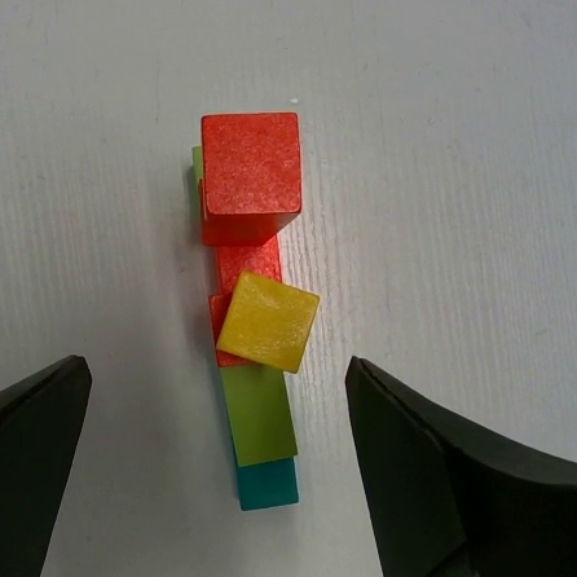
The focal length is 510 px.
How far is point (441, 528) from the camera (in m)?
0.082
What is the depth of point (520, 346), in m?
0.234
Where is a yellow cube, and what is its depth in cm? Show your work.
Position in the image: (271, 313)
Endpoints: (229, 308), (308, 335)
Apparent size = √((308 - 229)² + (335 - 308)²) = 83 px
Physical size ≈ 2.5 cm
Distance from the camera = focal length · physical size / apparent size = 510 · 2.5 / 83 = 15.4 cm
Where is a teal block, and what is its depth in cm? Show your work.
Position in the image: (268, 484)
Endpoints: (239, 489), (296, 480)
Apparent size = √((296 - 239)² + (489 - 480)²) = 58 px
Physical size ≈ 2.5 cm
Distance from the camera = focal length · physical size / apparent size = 510 · 2.5 / 58 = 22.0 cm
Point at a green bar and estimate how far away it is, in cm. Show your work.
Position in the image: (254, 387)
Endpoints: (230, 417), (288, 407)
Apparent size = √((288 - 230)² + (417 - 407)²) = 59 px
Physical size ≈ 2.3 cm
Distance from the camera = focal length · physical size / apparent size = 510 · 2.3 / 59 = 19.9 cm
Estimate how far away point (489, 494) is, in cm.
6.7
